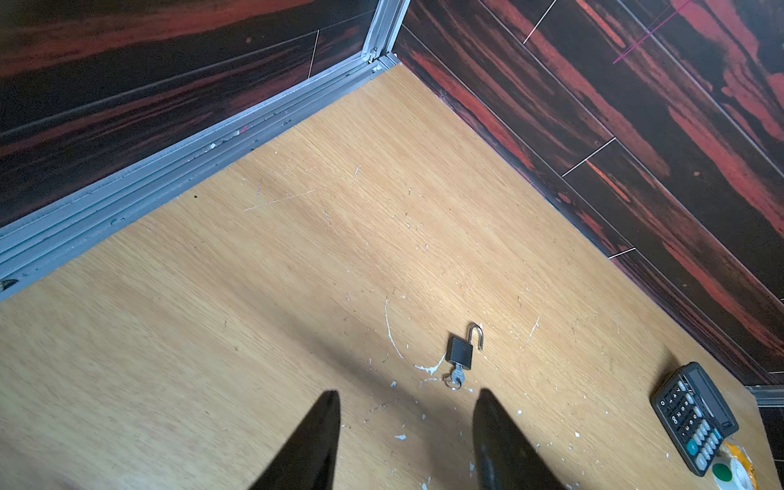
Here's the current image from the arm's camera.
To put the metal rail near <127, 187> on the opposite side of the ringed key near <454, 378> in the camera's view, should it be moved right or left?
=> right
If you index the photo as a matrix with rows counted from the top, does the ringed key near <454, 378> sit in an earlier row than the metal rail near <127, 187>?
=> no
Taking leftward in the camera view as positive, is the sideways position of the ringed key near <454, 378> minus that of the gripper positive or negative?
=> negative
